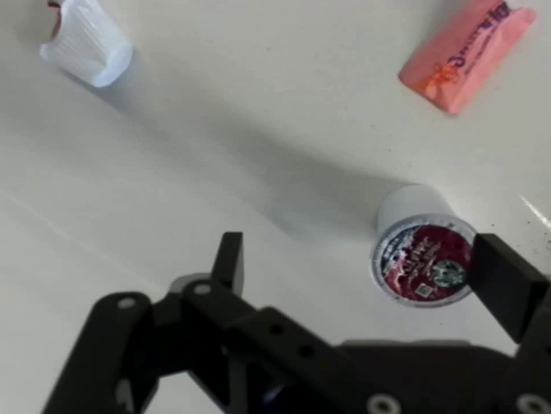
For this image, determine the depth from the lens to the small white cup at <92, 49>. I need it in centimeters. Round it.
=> about 19 cm
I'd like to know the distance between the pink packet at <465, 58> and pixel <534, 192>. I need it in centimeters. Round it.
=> about 8 cm
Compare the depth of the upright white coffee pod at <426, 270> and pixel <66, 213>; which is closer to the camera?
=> the upright white coffee pod at <426, 270>
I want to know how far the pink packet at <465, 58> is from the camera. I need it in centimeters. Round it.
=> about 18 cm
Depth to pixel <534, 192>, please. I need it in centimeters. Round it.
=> about 21 cm
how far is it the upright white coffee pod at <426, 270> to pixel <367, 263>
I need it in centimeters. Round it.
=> about 6 cm
